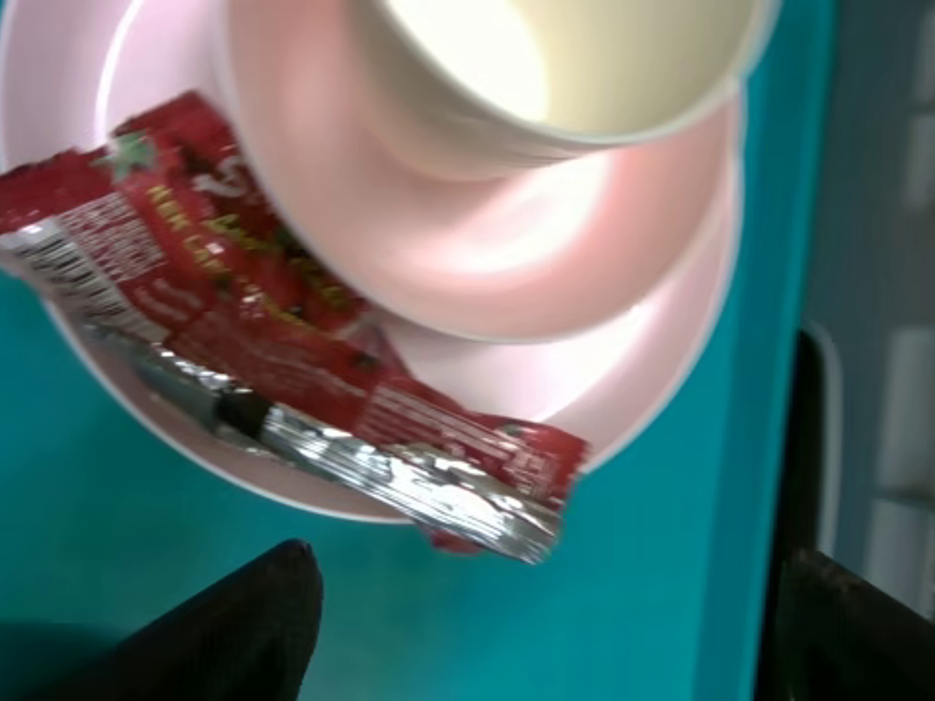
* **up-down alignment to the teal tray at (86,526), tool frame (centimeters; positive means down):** +3.5
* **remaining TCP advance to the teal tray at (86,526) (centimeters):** 4.9
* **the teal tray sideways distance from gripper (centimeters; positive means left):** +11.5
